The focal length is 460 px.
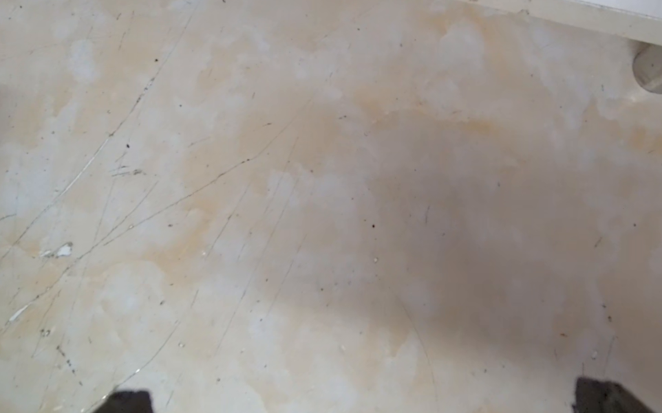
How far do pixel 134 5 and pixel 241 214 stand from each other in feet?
0.424

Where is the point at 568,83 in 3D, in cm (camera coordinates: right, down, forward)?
(12.6, -6.1, 23.1)

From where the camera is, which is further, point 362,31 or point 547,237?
point 362,31

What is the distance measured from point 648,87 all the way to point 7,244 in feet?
1.091

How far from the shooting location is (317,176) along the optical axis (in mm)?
235

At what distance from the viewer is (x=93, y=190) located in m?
0.243

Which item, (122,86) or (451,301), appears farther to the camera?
(122,86)

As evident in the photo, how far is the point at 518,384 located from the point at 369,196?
4.13 inches

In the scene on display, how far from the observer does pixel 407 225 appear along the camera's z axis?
0.744ft

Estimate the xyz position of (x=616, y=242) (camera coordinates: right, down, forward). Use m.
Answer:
(0.138, 0.016, 0.216)

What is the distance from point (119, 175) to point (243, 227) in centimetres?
7.0

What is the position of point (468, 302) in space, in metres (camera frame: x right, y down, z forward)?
(0.066, 0.041, 0.219)

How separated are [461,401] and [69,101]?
24.2cm

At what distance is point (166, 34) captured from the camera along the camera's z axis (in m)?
0.254

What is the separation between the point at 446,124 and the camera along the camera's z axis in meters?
0.233

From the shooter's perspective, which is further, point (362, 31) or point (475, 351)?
point (362, 31)

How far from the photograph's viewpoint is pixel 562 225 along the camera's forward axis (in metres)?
0.220

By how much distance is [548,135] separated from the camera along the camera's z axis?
0.227m

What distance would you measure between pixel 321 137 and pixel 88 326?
139mm

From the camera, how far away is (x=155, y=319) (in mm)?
230

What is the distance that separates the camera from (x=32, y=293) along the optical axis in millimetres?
238
